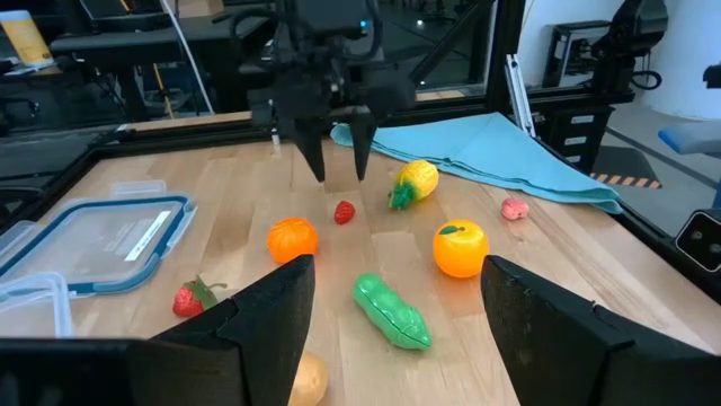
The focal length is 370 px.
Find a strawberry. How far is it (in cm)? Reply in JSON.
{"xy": [196, 299], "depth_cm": 32.2}
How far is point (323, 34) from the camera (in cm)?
31.0
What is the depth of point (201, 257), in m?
0.40
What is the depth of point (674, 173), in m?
2.09
